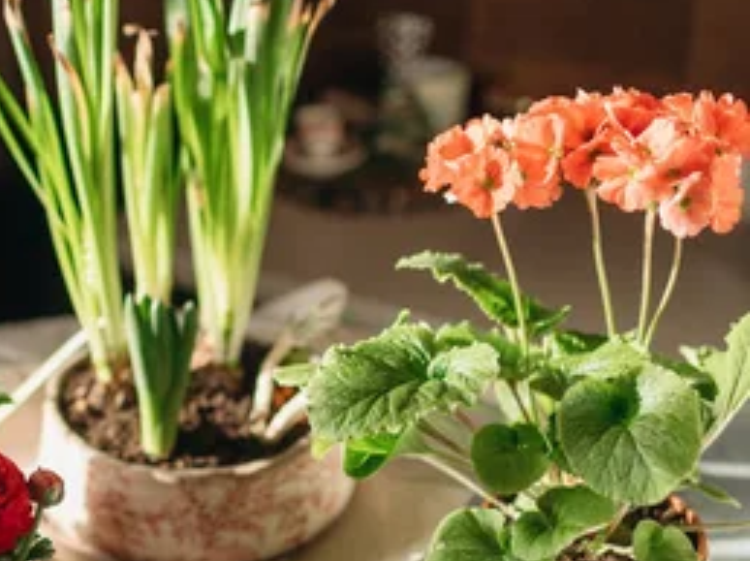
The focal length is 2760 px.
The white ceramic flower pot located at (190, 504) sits 1.6 m from the camera.
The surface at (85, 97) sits 1.7 m from the camera.
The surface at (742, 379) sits 1.4 m from the camera.
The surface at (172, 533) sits 1.6 m from the camera.
